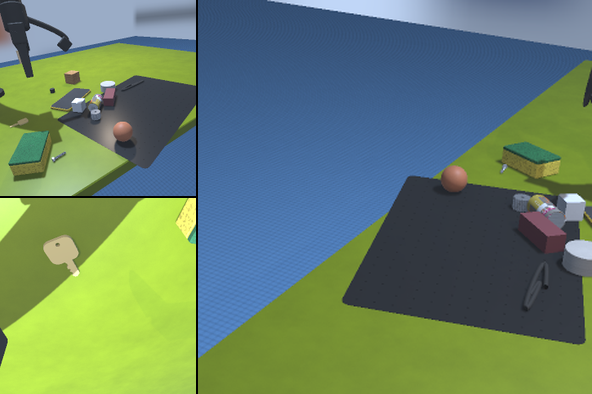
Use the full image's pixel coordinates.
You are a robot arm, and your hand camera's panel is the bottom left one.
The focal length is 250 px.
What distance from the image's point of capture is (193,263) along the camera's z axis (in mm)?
281

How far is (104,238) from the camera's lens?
0.23 m

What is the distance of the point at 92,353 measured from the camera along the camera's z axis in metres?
0.39

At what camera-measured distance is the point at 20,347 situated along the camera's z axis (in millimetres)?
330

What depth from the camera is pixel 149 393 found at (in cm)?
61.8

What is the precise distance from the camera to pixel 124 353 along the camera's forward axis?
1.356 feet

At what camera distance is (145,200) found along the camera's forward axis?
20.7 cm
